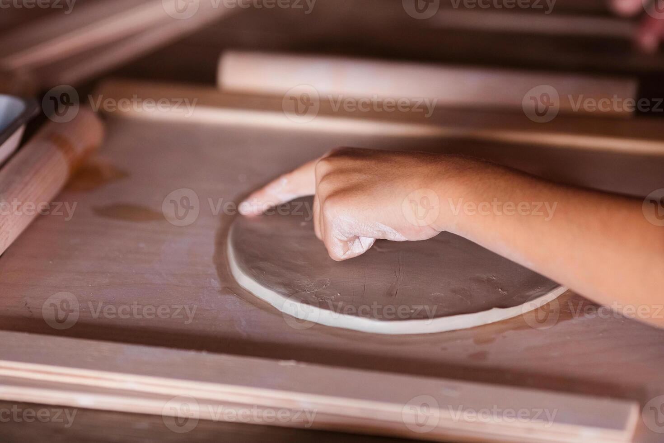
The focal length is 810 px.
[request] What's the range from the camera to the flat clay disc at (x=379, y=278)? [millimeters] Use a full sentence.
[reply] From the viewpoint of this photo, the flat clay disc at (x=379, y=278) is 564mm away.
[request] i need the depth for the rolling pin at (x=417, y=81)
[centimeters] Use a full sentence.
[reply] The distance from the camera to the rolling pin at (x=417, y=81) is 77.7cm.
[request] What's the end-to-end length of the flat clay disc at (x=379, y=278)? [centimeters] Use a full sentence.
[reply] The estimated length of the flat clay disc at (x=379, y=278) is 22.9cm.
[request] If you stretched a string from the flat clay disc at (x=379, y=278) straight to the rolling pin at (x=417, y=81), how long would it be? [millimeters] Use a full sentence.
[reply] The estimated distance from the rolling pin at (x=417, y=81) to the flat clay disc at (x=379, y=278) is 279mm.
